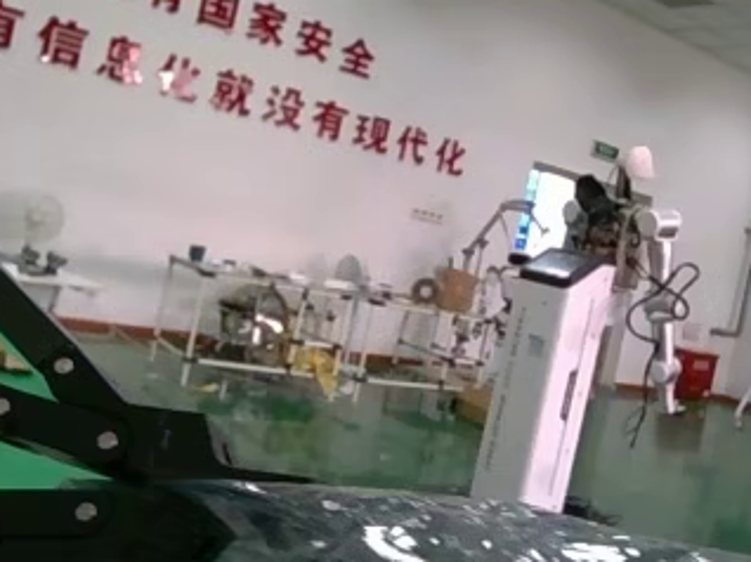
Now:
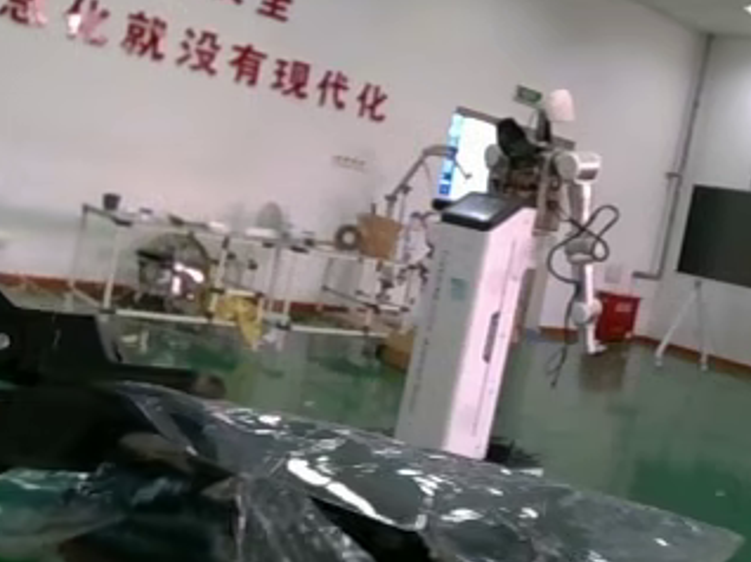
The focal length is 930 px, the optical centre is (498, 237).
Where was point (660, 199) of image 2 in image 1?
[738, 255]
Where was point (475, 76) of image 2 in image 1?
[552, 132]
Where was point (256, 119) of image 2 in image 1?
[336, 173]
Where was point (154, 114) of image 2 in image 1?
[240, 168]
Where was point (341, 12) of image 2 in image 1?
[421, 69]
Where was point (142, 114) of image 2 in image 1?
[229, 168]
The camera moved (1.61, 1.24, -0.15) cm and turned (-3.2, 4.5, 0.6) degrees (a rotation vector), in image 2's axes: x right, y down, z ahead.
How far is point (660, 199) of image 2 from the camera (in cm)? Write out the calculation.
Same point in image 1: (738, 255)
Lens distortion: small
Corrected for the turn = (738, 255) rotated by (3.2, -4.5, -0.6) degrees = (661, 201)
Parallax in y = 201 - 199 = 2 px, too small to triangulate
Depth ≈ 813.0 cm
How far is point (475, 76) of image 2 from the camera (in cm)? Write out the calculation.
Same point in image 1: (552, 132)
Lens distortion: small
Corrected for the turn = (552, 132) rotated by (3.2, -4.5, -0.6) degrees = (478, 79)
Parallax in x = 478 - 475 = 3 px, too small to triangulate
Depth ≈ 713.8 cm
